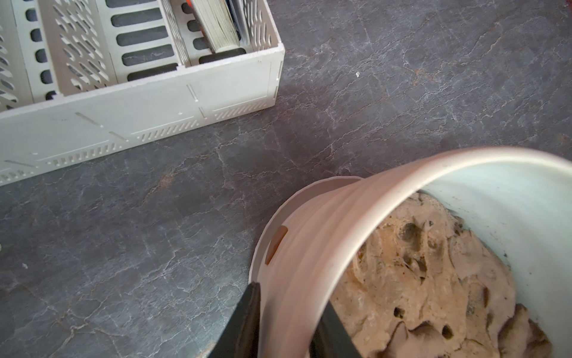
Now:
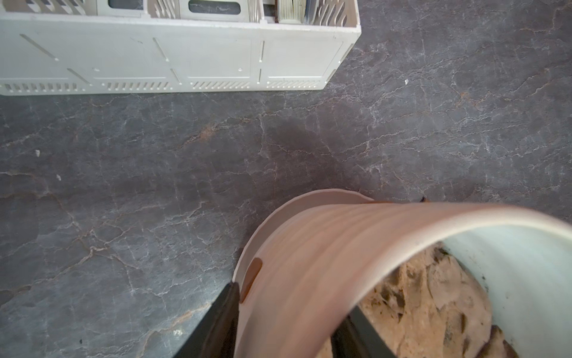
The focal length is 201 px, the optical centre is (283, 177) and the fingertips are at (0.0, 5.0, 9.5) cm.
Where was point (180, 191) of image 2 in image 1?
[150, 246]
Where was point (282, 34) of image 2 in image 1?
[204, 74]
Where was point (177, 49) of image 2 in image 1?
[105, 114]
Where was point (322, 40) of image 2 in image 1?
[248, 67]
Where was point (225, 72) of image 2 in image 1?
[166, 118]
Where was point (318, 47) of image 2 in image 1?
[247, 73]
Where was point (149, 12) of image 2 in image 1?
[62, 91]
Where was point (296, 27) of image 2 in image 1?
[216, 63]
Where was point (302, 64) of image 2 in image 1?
[240, 91]
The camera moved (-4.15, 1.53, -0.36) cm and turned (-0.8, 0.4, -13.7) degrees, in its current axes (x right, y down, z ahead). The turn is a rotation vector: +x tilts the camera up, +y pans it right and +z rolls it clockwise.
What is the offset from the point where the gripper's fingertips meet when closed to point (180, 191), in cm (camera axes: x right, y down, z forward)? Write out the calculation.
Match in image 1: (150, 246)
Lens distortion: small
Corrected for the turn = (150, 246) rotated by (0.8, -0.4, 13.7) degrees = (136, 210)
Parallax in x = 136 − 180 = -44 px
Pixels from centre = 136 − 283 = -147 px
Depth = (focal length × move right − pixels from centre × move ahead) ÷ parallax = (201 × (-4.15) − (-147) × (-0.36)) ÷ (-44) = (-834.15 − 52.92) ÷ (-44) = -887.07 ÷ (-44) = 20.2 cm
Right of the camera ≈ -10.5 cm
Down from the camera ≈ 1.3 cm
From the fingertips = (right, down, depth) − fingertips = (-10.5, 1.3, 20.2) − (0.0, 5.0, 9.5) = (-10.5, -3.7, 10.7) cm
Between the fingers? no
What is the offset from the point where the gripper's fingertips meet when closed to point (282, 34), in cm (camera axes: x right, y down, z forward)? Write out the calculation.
Match in image 1: (204, 74)
Lens distortion: small
Corrected for the turn = (204, 74) rotated by (0.8, -0.4, 13.7) degrees = (229, 54)
Parallax in x = 229 − 282 = -53 px
Pixels from centre = 229 − 283 = -54 px
Depth = (focal length × move right − pixels from centre × move ahead) ÷ parallax = (201 × (-4.15) − (-54) × (-0.36)) ÷ (-53) = (-834.15 − 19.44) ÷ (-53) = -853.59 ÷ (-53) = 16.1 cm
Right of the camera ≈ -0.1 cm
Down from the camera ≈ -10.8 cm
From the fingertips = (right, down, depth) − fingertips = (-0.1, -10.8, 16.1) − (0.0, 5.0, 9.5) = (-0.1, -15.8, 6.6) cm
Between the fingers? no
